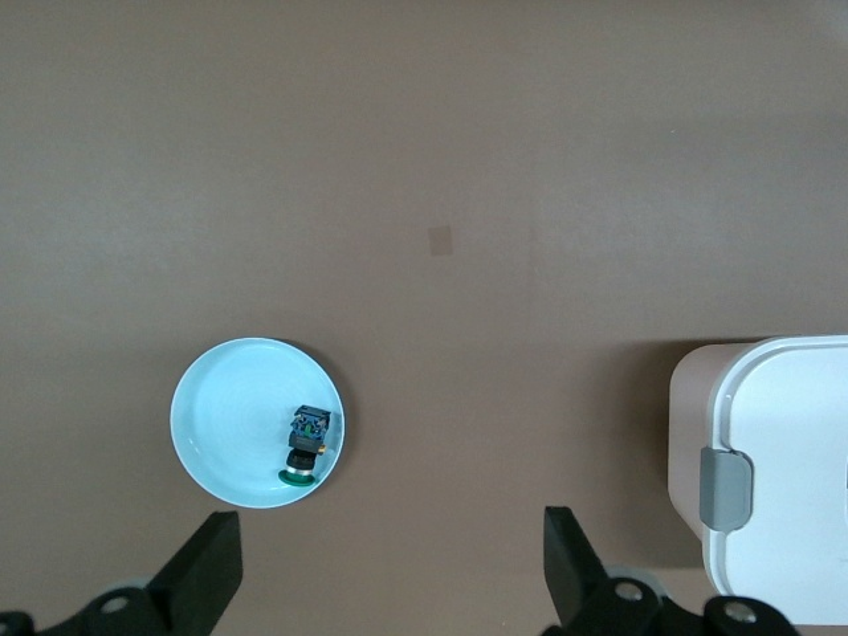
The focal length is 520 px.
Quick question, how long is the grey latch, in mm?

~65 mm.

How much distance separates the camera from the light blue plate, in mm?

~555 mm.

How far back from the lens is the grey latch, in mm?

~398 mm.

